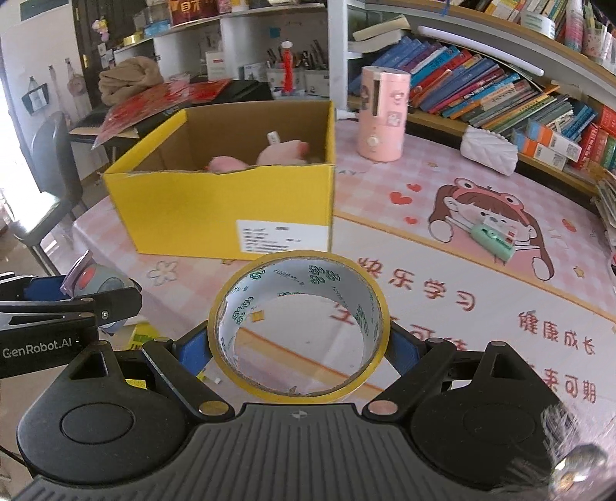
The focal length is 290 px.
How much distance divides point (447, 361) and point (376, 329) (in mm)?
49

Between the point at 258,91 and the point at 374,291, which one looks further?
the point at 258,91

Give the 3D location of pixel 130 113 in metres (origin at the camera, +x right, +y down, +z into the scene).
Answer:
(-0.528, -0.451, 0.712)

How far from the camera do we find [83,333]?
102mm

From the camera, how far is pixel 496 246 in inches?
11.69

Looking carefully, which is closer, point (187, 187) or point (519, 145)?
point (187, 187)

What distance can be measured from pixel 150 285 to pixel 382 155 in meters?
0.407

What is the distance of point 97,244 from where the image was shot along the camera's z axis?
1.112ft

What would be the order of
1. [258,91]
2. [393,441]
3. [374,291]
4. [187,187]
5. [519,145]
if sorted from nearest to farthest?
1. [393,441]
2. [374,291]
3. [187,187]
4. [519,145]
5. [258,91]

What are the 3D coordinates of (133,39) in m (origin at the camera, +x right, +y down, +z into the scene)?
(-0.722, -0.948, 0.824)

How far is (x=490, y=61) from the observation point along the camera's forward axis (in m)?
0.419

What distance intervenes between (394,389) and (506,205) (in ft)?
1.531

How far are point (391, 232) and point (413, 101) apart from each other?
17.72 inches

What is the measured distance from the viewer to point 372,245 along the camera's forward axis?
31.9cm

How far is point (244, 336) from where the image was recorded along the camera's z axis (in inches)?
9.59

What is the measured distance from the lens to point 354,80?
2.041 ft

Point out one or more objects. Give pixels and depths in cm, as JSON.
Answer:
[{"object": "green gadget", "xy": [493, 243], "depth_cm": 29.9}, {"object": "mat", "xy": [443, 278], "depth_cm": 28.1}]

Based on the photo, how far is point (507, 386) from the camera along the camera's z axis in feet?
0.177
